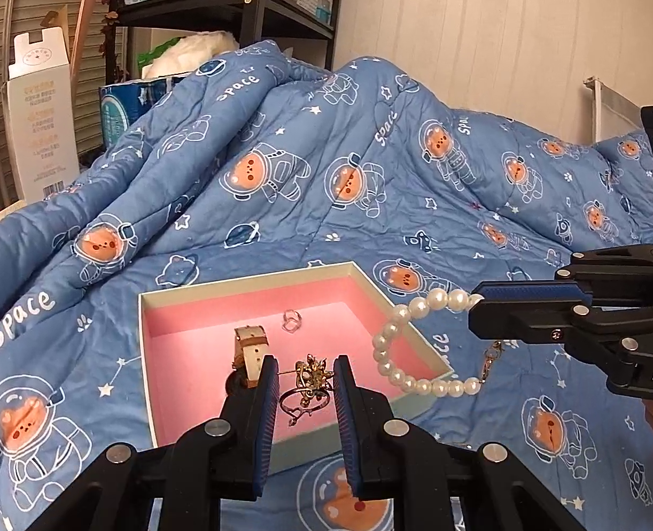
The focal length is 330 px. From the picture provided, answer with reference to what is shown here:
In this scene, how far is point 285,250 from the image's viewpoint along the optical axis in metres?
0.406

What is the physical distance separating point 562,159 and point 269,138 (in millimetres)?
651

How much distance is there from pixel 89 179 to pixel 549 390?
582 millimetres

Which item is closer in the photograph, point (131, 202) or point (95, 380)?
point (95, 380)

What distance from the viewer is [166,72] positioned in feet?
1.946

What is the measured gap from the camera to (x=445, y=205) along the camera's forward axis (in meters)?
0.545

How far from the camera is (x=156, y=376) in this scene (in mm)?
221

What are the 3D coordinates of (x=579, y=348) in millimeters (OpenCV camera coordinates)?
(96, 29, 94)

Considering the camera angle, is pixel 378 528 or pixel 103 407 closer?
pixel 378 528

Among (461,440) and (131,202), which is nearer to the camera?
(461,440)

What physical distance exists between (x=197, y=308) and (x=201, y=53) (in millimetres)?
665

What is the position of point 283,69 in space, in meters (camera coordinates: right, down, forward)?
(-0.070, -0.348, 0.505)

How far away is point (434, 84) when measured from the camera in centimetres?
120.5

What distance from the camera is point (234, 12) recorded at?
2.113 ft

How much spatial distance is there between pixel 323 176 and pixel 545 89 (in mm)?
1320

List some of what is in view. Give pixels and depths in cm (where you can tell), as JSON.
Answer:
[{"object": "thin ring", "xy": [302, 400]}, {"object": "small gold clasp", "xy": [489, 360]}, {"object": "blue space-bear quilt", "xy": [358, 159], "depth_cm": 45.5}, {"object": "pearl bracelet", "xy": [398, 352]}, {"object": "open box", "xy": [251, 287], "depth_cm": 27.8}, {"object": "gold brooch-like ornament", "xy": [313, 374]}]

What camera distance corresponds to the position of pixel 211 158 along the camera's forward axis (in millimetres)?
379

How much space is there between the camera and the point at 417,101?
1.613ft
